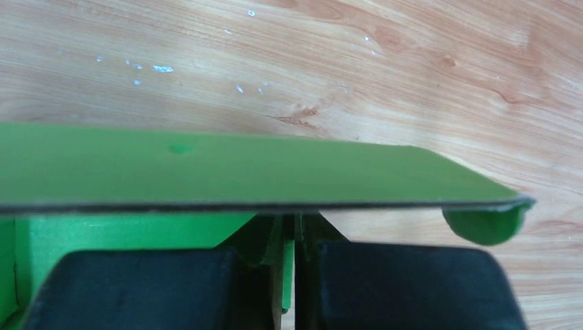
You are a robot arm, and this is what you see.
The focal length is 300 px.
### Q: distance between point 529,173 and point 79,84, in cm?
about 29.5 centimeters

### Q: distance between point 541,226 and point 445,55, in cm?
about 15.8 centimeters

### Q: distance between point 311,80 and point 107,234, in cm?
about 12.9 centimeters

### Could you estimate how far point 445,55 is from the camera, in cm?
about 19.2 centimeters

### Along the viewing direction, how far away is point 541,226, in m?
about 0.228 meters

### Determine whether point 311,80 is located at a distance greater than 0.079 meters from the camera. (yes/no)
yes

